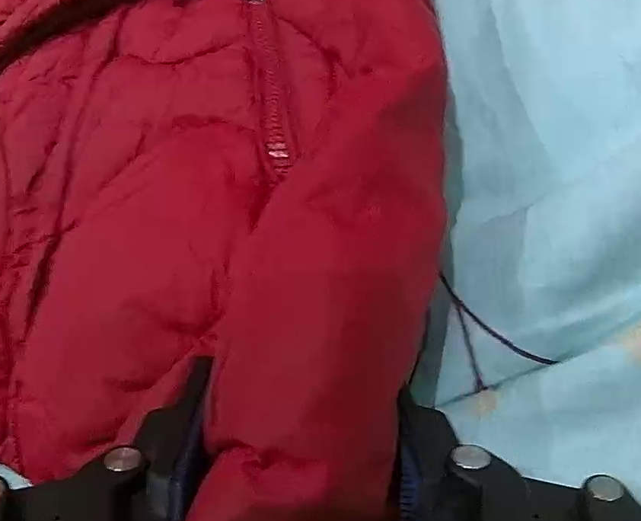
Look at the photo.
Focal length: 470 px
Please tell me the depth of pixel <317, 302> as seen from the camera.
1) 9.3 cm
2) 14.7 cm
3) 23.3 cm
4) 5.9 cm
1
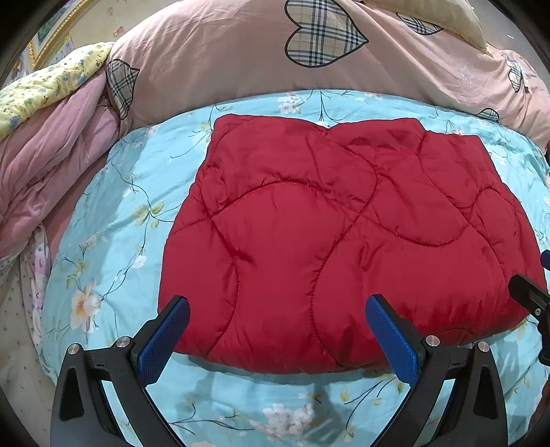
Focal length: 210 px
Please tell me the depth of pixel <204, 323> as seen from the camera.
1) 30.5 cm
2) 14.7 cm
2
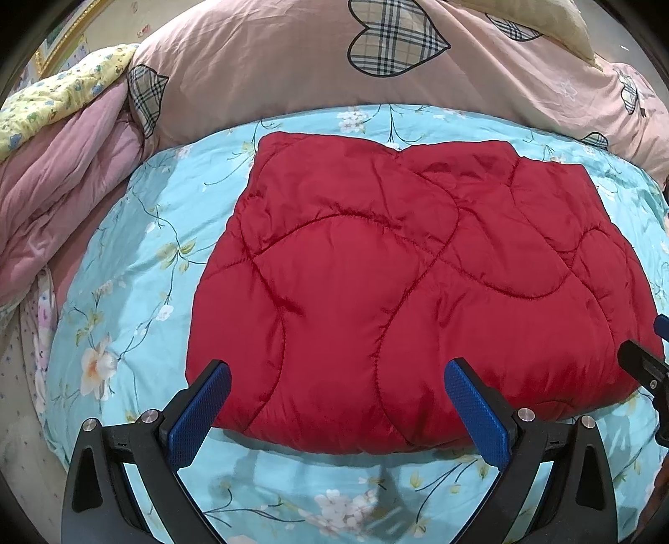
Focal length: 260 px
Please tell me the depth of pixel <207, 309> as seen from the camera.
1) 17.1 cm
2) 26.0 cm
1
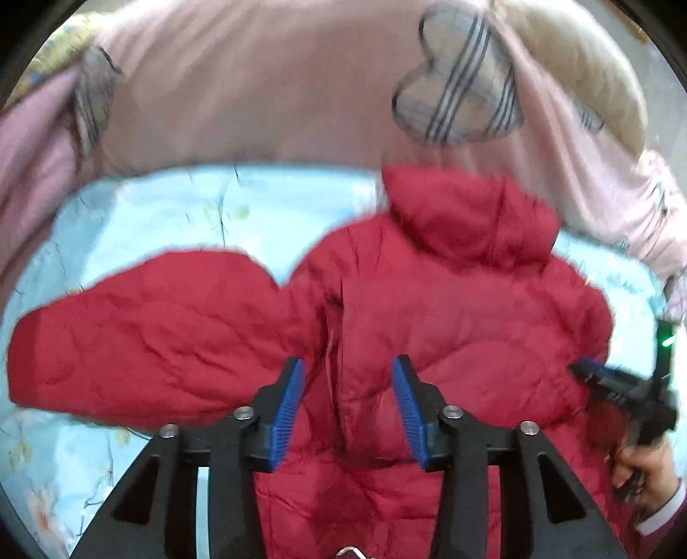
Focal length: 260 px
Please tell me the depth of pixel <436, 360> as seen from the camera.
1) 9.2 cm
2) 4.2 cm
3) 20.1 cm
3
